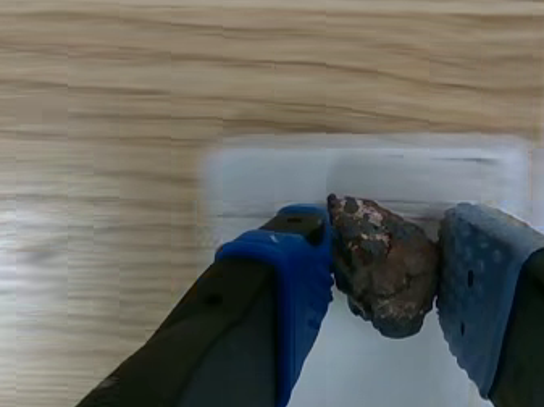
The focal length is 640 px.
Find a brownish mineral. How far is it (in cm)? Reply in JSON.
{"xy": [384, 257], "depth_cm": 12.7}
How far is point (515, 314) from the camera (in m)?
0.11
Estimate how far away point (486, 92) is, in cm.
12.3
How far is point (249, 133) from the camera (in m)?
0.13
